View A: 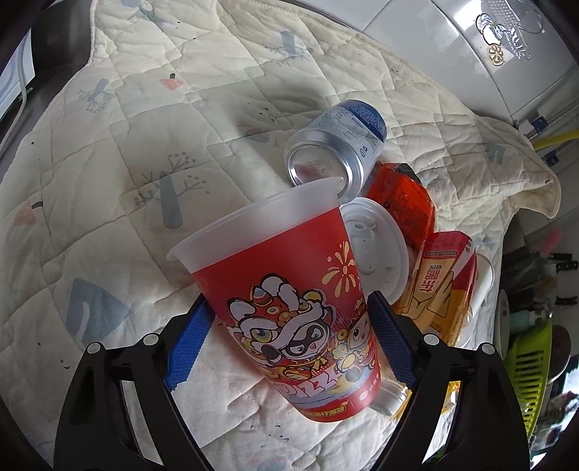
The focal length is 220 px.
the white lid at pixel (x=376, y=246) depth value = 200 millimeters
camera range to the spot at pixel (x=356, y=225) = 199 millimeters
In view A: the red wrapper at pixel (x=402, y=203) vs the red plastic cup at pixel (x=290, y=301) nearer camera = The red plastic cup
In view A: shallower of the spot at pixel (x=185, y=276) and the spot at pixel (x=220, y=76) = The spot at pixel (x=185, y=276)
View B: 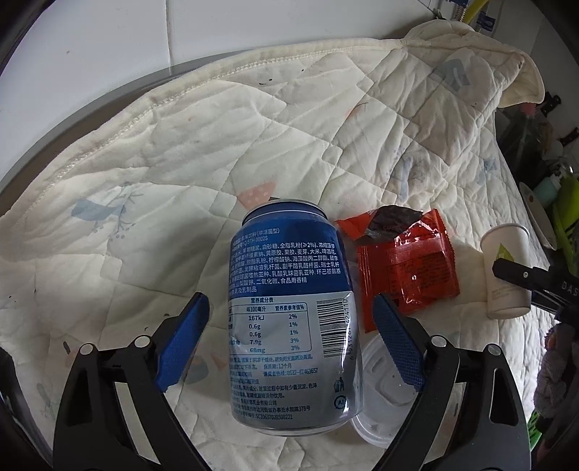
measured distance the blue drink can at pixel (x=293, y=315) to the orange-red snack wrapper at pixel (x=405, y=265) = 101 millimeters
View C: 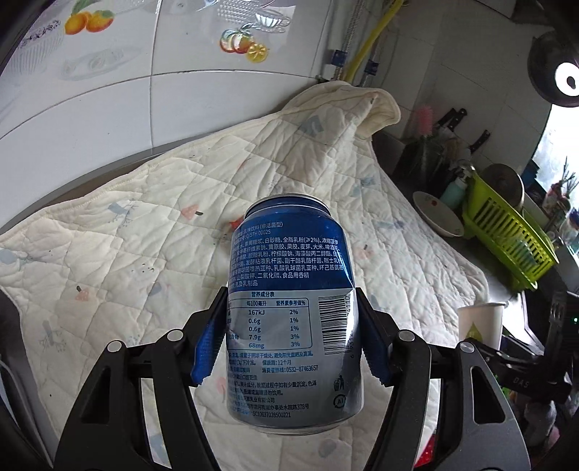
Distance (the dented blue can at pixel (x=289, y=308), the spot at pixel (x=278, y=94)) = 413 millimeters
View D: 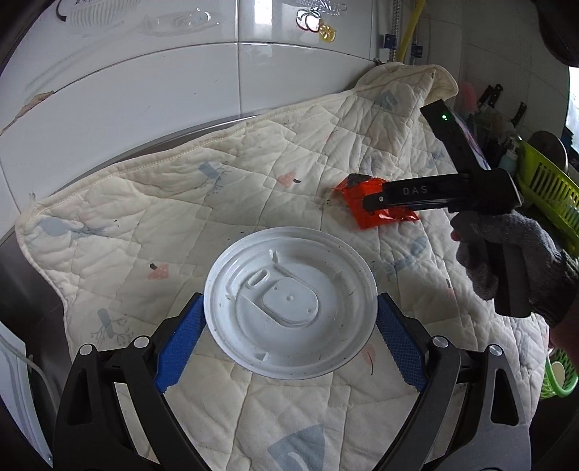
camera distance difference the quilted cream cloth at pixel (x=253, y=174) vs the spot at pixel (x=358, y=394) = 160 millimeters
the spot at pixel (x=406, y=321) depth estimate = 83 millimeters
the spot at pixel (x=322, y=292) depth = 120 millimeters
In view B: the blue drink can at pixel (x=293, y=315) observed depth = 87 millimeters
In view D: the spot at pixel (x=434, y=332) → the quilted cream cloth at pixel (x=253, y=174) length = 283 millimeters
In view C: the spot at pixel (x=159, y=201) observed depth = 281 millimeters
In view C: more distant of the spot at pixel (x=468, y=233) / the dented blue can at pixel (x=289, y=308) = The spot at pixel (x=468, y=233)
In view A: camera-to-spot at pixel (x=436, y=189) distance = 279 millimeters
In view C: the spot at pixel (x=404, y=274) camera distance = 347 millimeters
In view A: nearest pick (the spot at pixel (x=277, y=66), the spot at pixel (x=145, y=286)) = The spot at pixel (x=145, y=286)
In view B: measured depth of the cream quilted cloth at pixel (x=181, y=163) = 120 millimeters
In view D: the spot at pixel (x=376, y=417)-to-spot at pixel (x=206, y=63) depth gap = 80 millimeters
